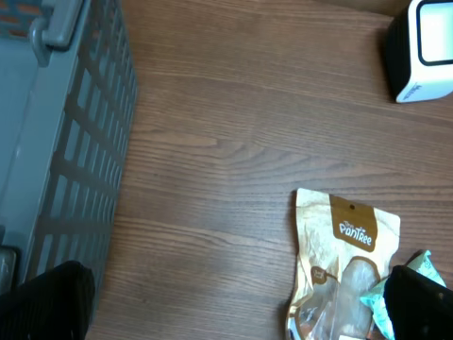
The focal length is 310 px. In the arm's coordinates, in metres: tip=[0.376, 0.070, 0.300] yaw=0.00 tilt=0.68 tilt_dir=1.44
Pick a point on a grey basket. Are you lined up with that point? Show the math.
Grey basket: at (34, 93)
Going straight down, the gripper lands at: (210, 249)
Gap right in the picture: about -0.092 m
Gap up in the picture: about 0.079 m
Picture right, in the arm's axes = (cos(yaw), sin(yaw)) = (cos(0.00), sin(0.00)) = (1.000, 0.000)
Picture up, in the arm's axes = (-sin(yaw), cos(yaw)) = (0.000, 1.000)
Move = gap right * picture right + gap up * picture up = -0.092 * (1.000, 0.000) + 0.079 * (0.000, 1.000) = (-0.092, 0.079) m
New position = tip + move = (0.376, 0.070) + (-0.092, 0.079) = (0.284, 0.149) m
Distance to move = sqrt((-0.092)^2 + 0.079^2) = 0.121 m
Lined up (within 0.02 m)? 0.121 >= 0.02, so no
